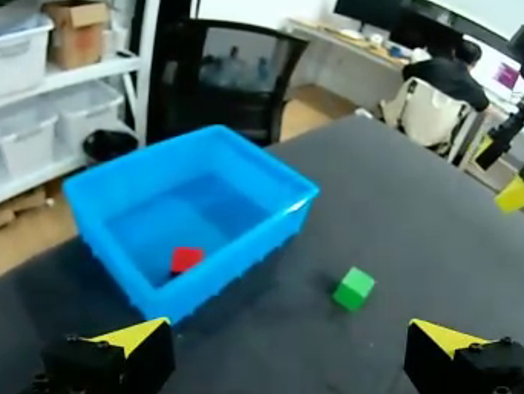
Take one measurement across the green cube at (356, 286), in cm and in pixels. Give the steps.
Actual span ≈ 4.1 cm
Edge pixels: (344, 305), (365, 273)
Span in the image = sqrt((365 - 344)^2 + (305 - 273)^2) = 38 px
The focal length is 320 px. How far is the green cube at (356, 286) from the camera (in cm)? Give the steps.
Depth = focal length * actual span / span in the image = 320 * 4.1 / 38 = 34.5 cm
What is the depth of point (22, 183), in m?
1.013
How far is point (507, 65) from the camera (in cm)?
227.3
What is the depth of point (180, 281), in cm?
22.4
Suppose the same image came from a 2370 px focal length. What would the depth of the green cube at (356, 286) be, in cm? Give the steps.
Depth = focal length * actual span / span in the image = 2370 * 4.1 / 38 = 255.7 cm
